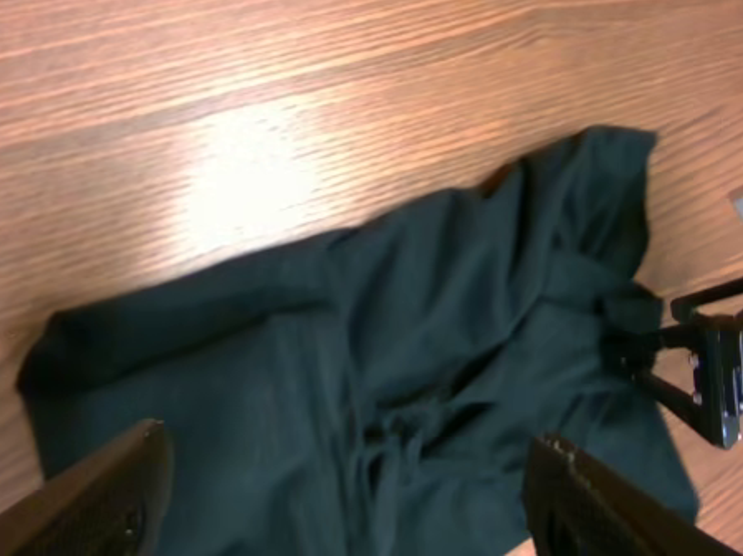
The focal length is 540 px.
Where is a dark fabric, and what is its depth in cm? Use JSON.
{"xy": [354, 366], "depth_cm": 32.5}
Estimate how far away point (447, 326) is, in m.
0.34
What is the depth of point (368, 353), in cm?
32.5
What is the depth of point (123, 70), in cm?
28.6
